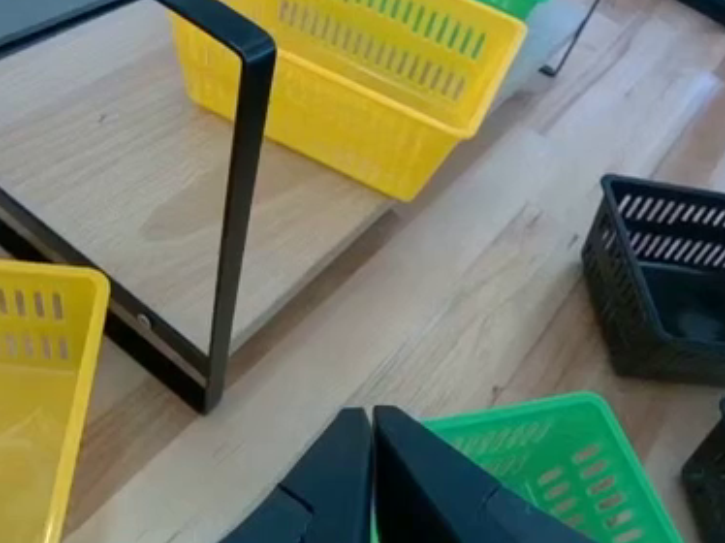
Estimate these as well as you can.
In gripper coordinates, the offset from the fingertips to the green basket at [559, 478] is 99 millimeters to the right, 101 millimeters down and 140 millimeters forward.
